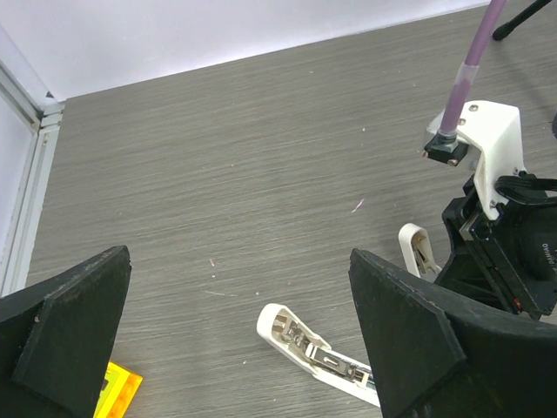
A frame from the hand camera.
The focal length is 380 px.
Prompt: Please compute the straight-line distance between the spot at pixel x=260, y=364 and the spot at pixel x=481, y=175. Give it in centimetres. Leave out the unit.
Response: 26.0

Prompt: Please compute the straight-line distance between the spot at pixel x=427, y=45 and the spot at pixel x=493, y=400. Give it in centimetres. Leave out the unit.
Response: 63.4

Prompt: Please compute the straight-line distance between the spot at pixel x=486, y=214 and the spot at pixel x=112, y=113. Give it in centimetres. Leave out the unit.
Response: 55.5

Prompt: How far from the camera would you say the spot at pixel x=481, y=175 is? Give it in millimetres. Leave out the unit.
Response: 257

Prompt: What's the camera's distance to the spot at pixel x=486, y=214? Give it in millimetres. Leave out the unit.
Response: 262

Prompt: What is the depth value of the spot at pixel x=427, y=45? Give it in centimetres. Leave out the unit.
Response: 60.0

